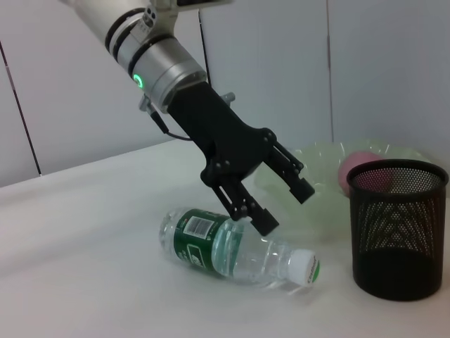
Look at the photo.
Query: Identify the bottle and give its position relative to the camera as x, y, z in millimetres, using the axes x right, y down, z forward.
Result: (-4, 75, 418)
